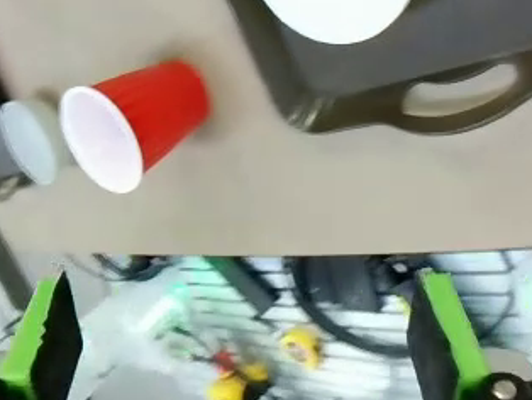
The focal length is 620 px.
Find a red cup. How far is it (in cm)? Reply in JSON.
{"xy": [122, 122], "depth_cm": 47.4}
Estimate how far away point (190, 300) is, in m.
1.027
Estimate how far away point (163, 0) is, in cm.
54.0
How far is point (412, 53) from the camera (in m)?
0.401
